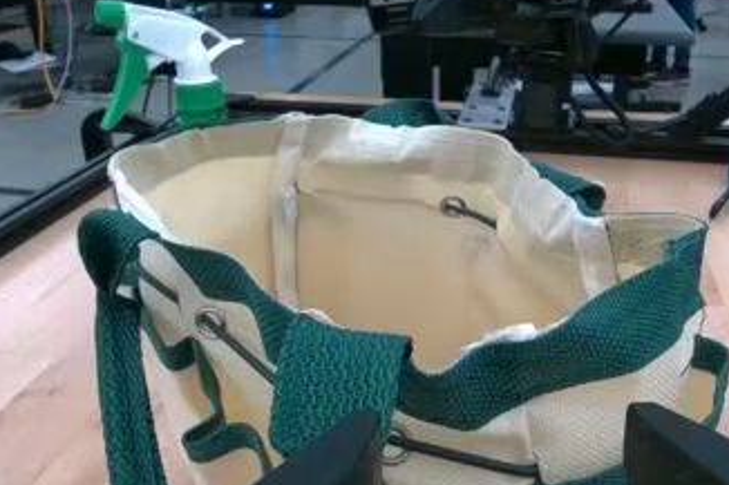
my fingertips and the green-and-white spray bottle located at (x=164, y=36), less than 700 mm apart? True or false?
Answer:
True.
